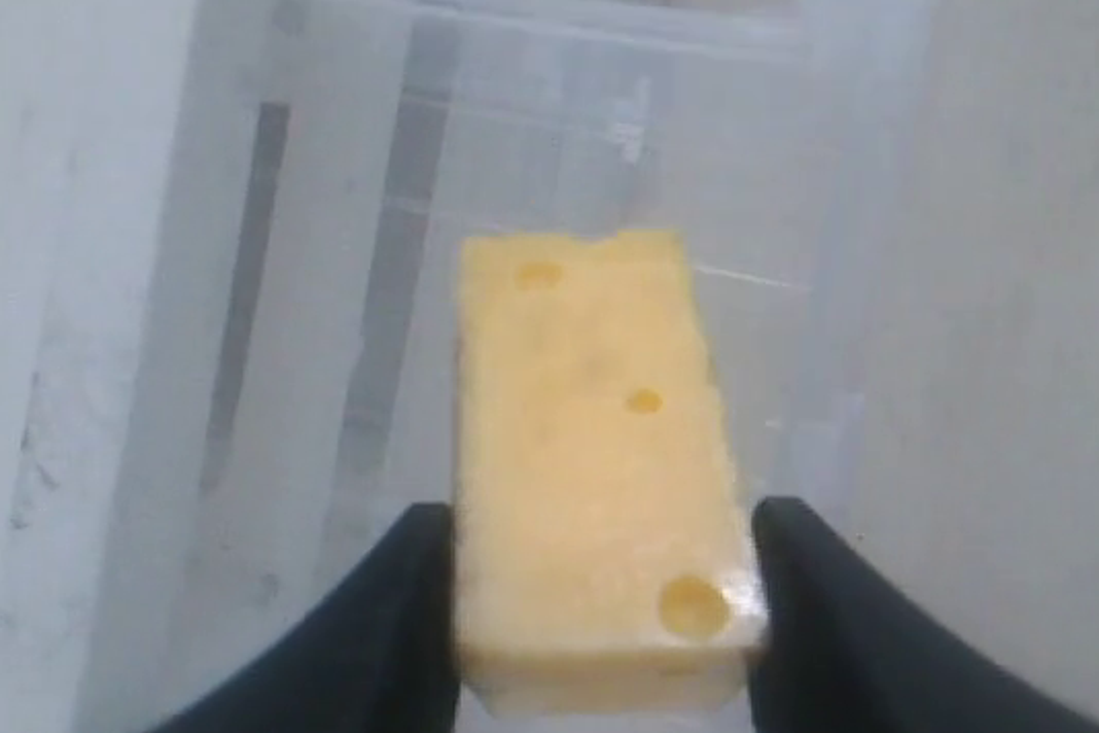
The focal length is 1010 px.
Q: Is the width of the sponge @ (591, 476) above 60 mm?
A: no
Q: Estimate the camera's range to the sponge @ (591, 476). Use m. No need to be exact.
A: 0.12 m
